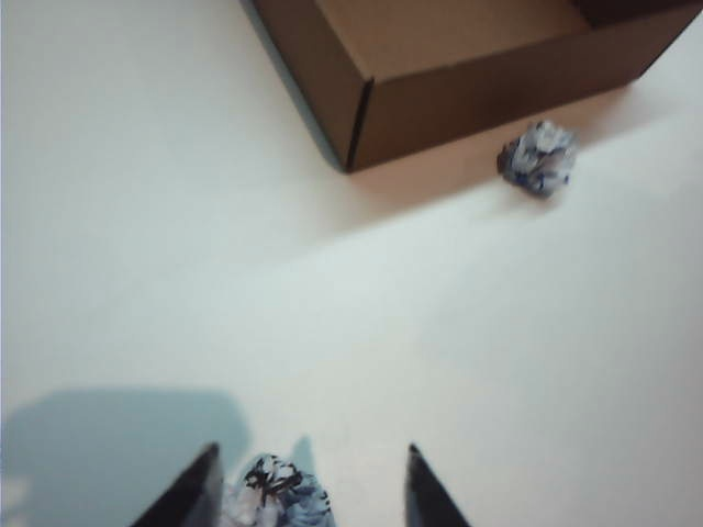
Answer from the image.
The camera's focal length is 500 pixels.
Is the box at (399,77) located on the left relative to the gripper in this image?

No

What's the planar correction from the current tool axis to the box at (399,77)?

2.3 cm to the right; 4.8 cm up

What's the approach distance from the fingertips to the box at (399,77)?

14.5 cm

